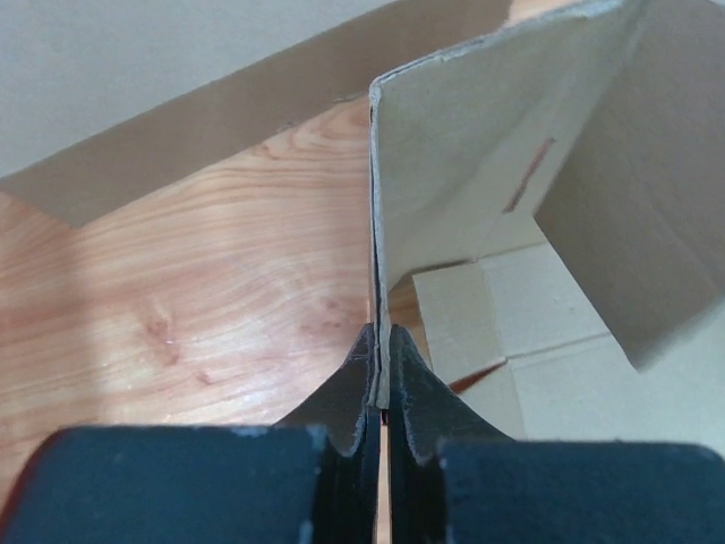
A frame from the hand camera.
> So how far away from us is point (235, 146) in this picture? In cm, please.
26.1cm
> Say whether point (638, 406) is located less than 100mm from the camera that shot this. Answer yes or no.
no
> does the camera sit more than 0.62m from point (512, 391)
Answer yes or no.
no
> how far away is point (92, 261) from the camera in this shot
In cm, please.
26.5cm
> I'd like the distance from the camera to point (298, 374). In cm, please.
26.6cm
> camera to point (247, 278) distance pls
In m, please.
0.267m
